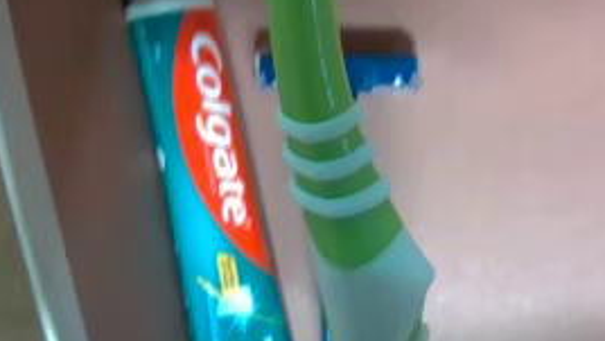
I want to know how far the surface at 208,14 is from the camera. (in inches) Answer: 7.2 inches
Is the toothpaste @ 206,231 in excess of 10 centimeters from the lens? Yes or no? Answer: yes
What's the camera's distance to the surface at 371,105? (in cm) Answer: 19.9 centimeters
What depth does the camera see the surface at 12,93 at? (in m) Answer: 0.112 meters
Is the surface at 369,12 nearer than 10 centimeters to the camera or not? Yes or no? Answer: no
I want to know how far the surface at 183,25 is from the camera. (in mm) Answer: 177 millimeters
